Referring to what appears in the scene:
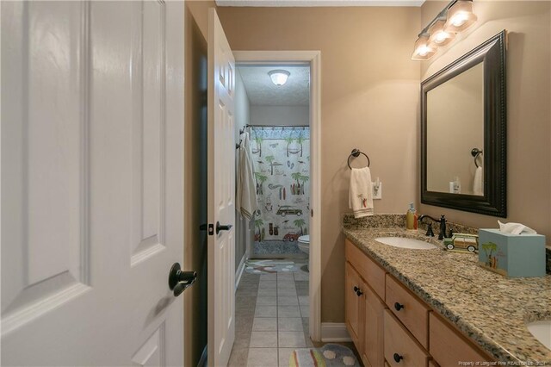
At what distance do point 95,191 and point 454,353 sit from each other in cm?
99

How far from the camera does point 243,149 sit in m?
2.98

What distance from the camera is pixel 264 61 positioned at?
193 centimetres

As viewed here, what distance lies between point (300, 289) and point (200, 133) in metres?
2.03

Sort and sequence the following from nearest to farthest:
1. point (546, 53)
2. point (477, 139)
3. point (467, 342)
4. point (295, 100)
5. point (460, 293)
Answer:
point (467, 342) → point (460, 293) → point (546, 53) → point (477, 139) → point (295, 100)

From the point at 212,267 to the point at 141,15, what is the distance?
114 centimetres

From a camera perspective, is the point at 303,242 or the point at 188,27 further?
the point at 303,242

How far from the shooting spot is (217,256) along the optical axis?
54.4 inches

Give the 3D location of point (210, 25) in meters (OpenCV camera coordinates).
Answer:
(-0.34, -0.82, 1.33)

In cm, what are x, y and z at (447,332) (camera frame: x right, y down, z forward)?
(51, 45, 76)

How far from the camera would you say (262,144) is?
155 inches

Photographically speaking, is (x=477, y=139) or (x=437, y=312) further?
(x=477, y=139)

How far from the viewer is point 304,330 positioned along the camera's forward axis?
2.01 metres

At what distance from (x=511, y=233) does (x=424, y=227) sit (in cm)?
86

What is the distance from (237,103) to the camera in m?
2.82

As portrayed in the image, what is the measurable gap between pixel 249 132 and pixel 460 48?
8.97 feet

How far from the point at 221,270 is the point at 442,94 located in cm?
180

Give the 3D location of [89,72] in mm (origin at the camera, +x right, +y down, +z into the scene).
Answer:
(-291, -173, 397)

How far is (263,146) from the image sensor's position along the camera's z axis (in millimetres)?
3938

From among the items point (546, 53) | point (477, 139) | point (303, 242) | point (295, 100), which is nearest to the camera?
point (546, 53)

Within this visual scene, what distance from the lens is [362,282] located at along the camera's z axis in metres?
1.51

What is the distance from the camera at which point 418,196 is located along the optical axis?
195 centimetres

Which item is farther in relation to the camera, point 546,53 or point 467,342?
point 546,53
